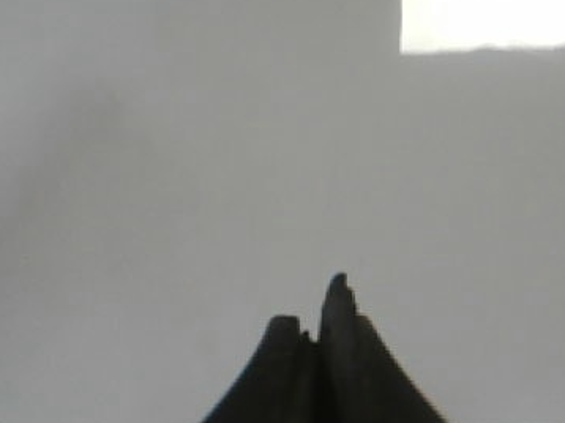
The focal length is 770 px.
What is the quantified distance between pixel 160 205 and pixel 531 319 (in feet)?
0.68

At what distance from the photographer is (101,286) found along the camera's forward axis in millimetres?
419

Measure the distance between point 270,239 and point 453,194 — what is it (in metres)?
0.10

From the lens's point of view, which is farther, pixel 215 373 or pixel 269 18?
pixel 269 18

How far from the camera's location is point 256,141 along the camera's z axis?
1.446ft

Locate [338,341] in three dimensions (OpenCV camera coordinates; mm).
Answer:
(8, 19, 112)

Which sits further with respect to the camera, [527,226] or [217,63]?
[217,63]

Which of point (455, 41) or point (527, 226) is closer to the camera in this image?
point (527, 226)

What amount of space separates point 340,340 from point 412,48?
1.201 ft

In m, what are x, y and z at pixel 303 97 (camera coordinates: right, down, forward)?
(0.012, -0.066, 0.447)

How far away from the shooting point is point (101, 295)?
1.368 feet

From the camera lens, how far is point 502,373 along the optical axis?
0.39m

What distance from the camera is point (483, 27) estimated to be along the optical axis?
0.45m

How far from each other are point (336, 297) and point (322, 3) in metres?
0.37

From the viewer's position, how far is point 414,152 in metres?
0.43

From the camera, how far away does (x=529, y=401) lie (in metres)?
0.39

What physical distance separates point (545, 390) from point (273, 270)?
0.15 metres

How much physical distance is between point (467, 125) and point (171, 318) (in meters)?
0.20

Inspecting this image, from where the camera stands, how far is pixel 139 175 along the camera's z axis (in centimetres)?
43.8

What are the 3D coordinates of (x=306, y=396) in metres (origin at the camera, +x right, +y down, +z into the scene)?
(0.003, 0.025, 0.104)

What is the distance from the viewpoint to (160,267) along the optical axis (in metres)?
0.42
